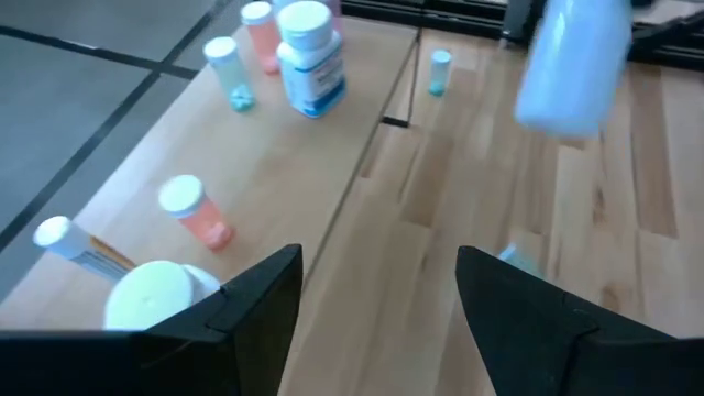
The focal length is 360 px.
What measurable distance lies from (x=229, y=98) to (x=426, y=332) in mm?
301

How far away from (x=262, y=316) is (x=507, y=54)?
62.2 cm

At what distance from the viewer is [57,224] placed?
19.5cm

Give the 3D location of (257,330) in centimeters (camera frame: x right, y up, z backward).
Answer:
(-1.9, -2.5, -6.8)

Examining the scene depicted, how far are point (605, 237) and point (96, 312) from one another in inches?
19.41

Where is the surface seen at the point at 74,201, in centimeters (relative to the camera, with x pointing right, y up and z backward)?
(-117.5, -0.4, -147.8)

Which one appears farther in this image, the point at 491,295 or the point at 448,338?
the point at 448,338

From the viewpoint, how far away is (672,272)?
14.91 inches

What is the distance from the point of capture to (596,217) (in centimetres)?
41.7

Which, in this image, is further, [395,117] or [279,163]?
[395,117]

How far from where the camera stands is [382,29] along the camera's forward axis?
383 millimetres

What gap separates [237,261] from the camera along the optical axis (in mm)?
257

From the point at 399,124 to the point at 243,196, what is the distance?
0.29m

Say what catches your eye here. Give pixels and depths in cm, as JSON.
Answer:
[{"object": "broad white cap", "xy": [160, 296], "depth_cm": 15.9}, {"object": "orange label", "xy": [111, 251], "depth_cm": 22.6}, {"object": "pink vial", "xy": [261, 31], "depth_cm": 32.0}, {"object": "small green-tinted vial", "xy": [229, 73], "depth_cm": 30.2}]

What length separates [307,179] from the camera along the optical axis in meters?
0.29

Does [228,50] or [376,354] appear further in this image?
[376,354]

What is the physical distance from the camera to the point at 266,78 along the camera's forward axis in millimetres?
354

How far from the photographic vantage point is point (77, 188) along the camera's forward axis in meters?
1.51
